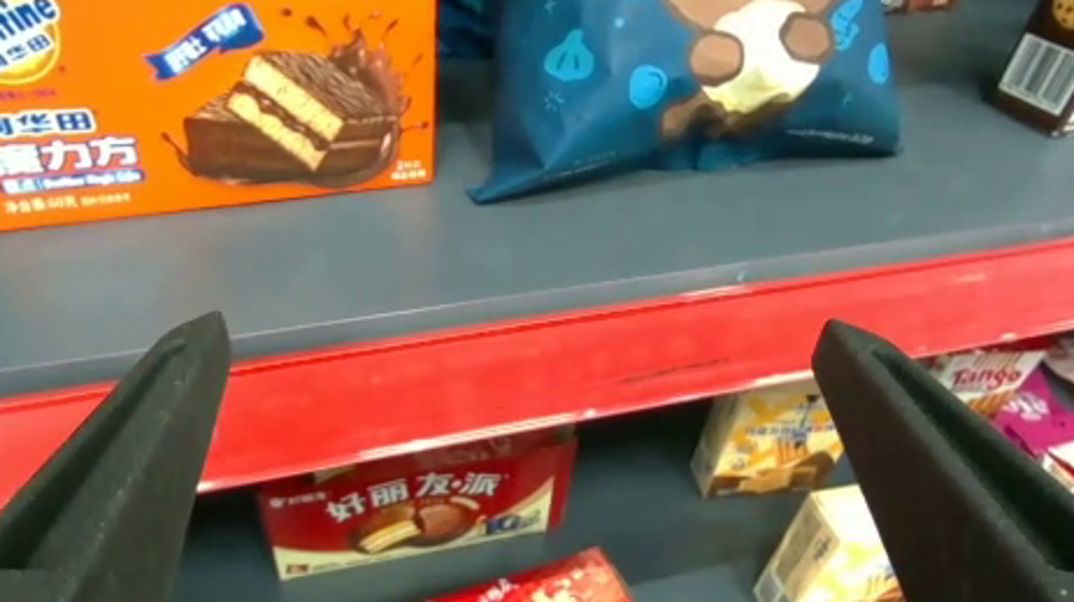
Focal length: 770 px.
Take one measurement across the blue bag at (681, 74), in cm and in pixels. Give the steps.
Actual size ≈ 16.1 cm
Edges: (498, 74), (889, 74)
Size in pixels = 889 - 498 = 391 px
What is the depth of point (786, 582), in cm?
61.3
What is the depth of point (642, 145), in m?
0.30
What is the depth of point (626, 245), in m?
0.29
